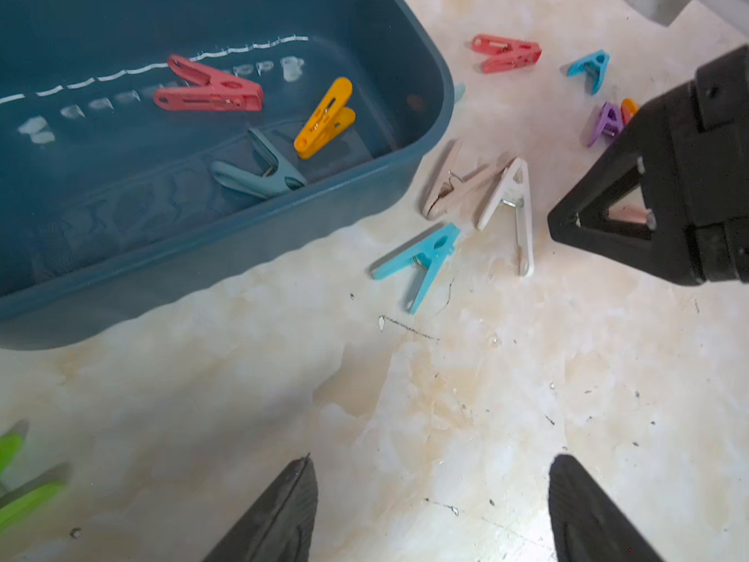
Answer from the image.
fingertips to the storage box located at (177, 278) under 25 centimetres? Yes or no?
Yes

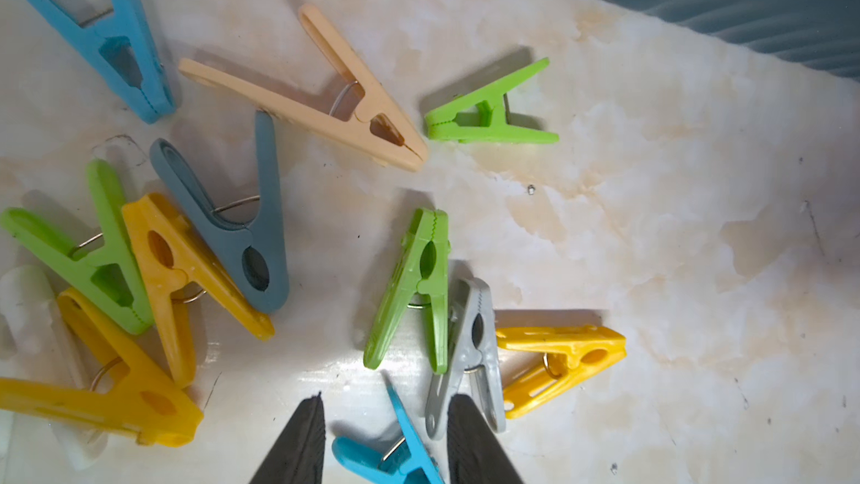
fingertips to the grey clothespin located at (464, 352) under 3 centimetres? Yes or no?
No

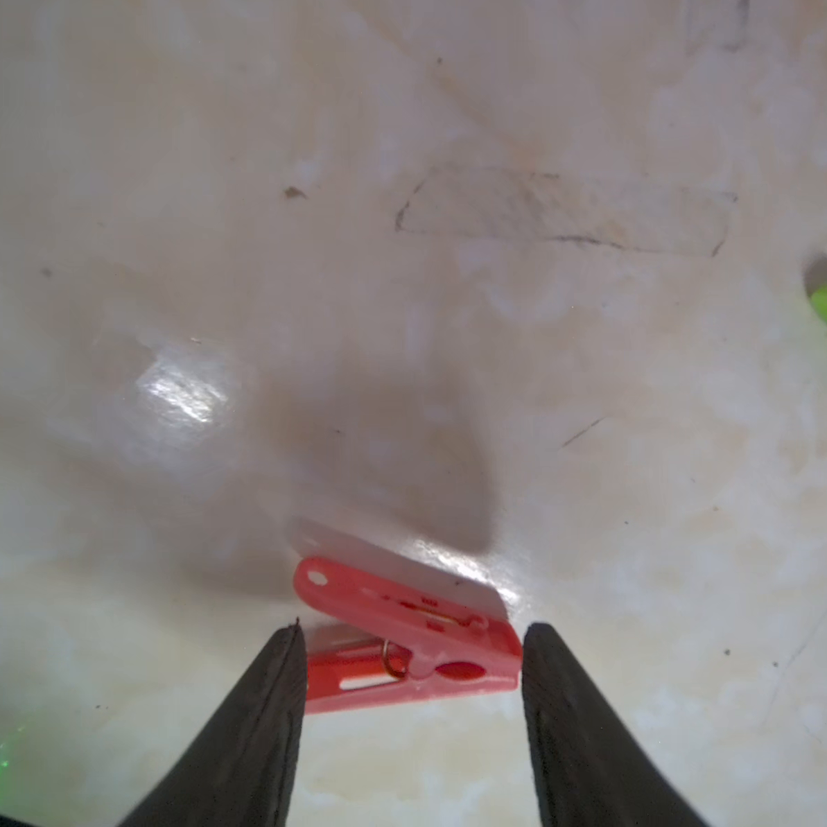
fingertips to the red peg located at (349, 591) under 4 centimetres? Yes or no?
Yes

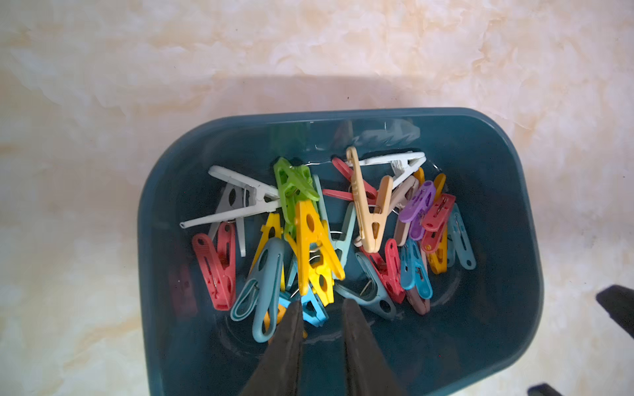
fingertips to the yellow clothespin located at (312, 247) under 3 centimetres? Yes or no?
No

